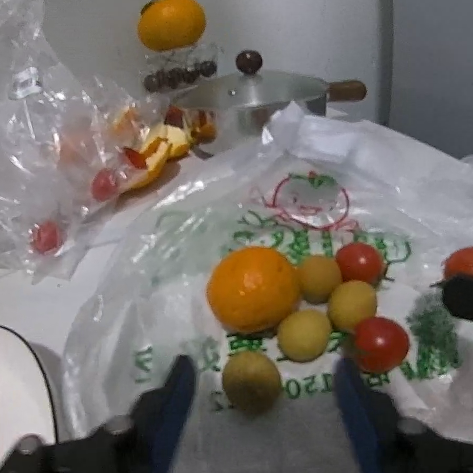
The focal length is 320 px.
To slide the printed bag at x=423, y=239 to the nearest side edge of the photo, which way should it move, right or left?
Right.
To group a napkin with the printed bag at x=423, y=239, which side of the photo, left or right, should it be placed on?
Right.
